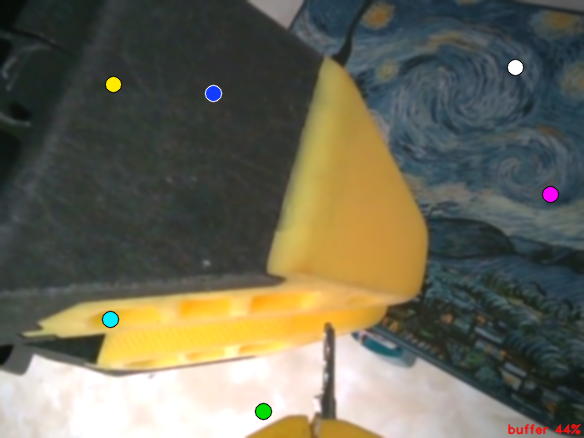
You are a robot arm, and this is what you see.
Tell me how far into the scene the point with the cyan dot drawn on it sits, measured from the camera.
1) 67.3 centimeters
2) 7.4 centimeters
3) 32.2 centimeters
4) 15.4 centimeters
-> 2)
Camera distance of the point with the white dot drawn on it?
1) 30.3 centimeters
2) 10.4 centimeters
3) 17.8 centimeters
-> 3)
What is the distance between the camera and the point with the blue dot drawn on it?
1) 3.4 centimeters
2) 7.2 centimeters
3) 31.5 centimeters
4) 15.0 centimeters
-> 2)
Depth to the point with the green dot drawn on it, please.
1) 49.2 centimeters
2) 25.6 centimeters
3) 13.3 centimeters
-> 2)
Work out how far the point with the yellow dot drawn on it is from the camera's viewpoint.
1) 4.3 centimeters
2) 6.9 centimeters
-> 2)
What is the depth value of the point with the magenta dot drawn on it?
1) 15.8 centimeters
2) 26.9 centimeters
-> 1)
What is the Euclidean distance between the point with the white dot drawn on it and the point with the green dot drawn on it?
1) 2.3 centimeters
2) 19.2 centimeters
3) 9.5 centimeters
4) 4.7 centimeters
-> 2)
